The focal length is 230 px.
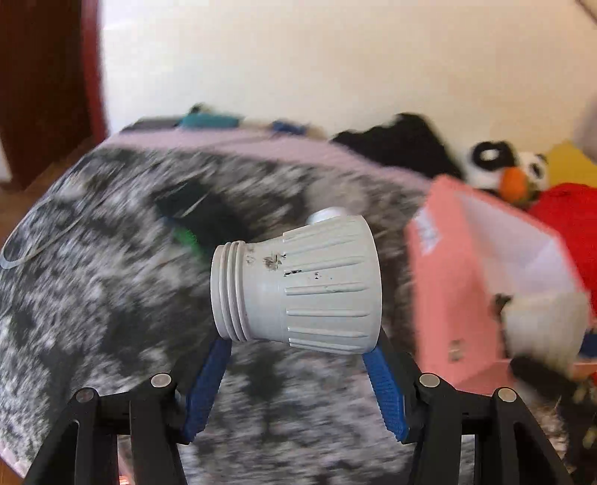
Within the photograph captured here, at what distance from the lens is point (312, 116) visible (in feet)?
2.218

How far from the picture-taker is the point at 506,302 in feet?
1.236

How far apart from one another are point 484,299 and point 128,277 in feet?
1.388

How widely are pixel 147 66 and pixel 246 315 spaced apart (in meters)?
0.856

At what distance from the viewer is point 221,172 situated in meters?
0.462

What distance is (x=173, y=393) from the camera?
70 millimetres

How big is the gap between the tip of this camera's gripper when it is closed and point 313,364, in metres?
0.181

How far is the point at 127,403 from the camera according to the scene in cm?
6.2

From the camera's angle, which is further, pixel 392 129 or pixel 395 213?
pixel 392 129

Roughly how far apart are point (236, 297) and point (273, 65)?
697 millimetres

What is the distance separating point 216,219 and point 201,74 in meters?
0.545

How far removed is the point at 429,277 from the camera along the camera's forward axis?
1.111 ft

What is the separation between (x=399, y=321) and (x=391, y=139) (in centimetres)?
51.9

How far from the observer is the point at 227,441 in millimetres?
209

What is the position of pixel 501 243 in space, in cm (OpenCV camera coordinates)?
(42.0, -1.1, 42.0)

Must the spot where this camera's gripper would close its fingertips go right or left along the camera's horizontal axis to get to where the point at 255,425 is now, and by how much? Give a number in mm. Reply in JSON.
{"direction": "left", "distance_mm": 42}

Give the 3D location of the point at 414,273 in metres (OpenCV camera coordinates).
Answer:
(0.187, 0.038, 0.387)

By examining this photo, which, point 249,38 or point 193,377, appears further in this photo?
point 249,38

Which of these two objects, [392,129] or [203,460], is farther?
[392,129]

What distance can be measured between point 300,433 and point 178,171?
1.524 feet

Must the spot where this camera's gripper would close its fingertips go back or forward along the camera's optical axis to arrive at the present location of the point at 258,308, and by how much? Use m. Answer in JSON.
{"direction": "back", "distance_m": 0.035}

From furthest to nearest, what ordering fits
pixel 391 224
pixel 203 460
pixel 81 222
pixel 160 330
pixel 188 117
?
pixel 188 117, pixel 391 224, pixel 81 222, pixel 160 330, pixel 203 460

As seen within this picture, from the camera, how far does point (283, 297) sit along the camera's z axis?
0.093 meters

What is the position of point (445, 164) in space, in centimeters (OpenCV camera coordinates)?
(42.4, -24.1, 63.7)

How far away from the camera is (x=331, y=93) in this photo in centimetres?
62.1

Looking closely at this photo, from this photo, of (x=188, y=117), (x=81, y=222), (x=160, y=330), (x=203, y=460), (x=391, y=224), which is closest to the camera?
(x=203, y=460)

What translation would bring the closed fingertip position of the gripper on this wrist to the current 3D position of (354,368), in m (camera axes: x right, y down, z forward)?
(0.070, 0.107, 0.156)
